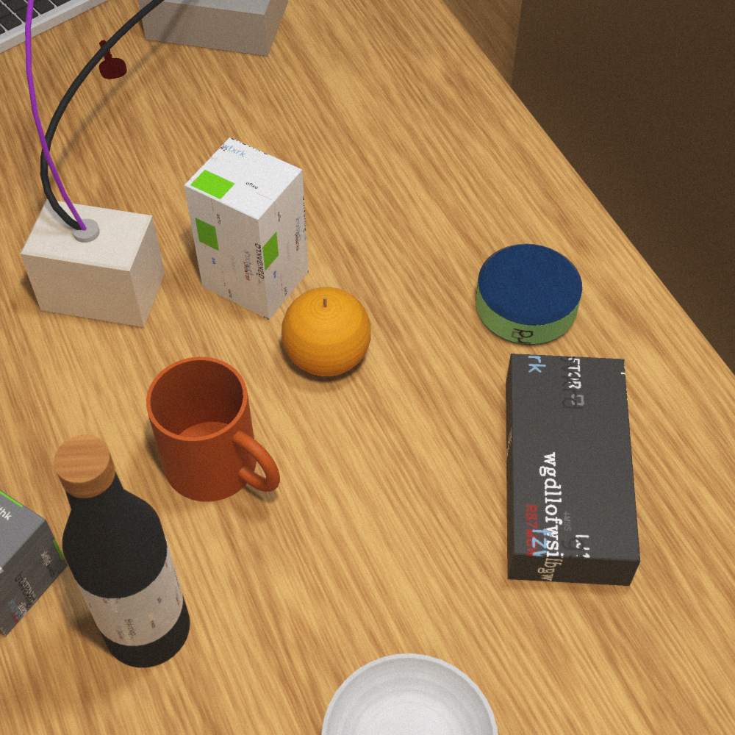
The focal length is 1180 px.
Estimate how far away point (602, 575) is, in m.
0.83
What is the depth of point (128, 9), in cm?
120.6
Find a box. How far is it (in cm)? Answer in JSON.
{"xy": [569, 471], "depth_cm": 84.8}
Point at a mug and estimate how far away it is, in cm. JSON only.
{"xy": [203, 411], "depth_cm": 90.3}
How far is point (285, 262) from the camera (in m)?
0.95
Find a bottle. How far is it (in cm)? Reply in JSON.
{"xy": [120, 558], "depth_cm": 68.5}
